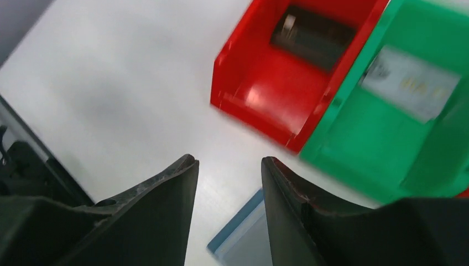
Suppose the black credit card at (312, 36) gets towed away from the silver-grey card at (409, 82). Which side of the black credit card at (312, 36) is at the front, left or right? Left.
Reading the image from its right edge, does the black credit card at (312, 36) come later than the silver-grey card at (409, 82)? Yes.
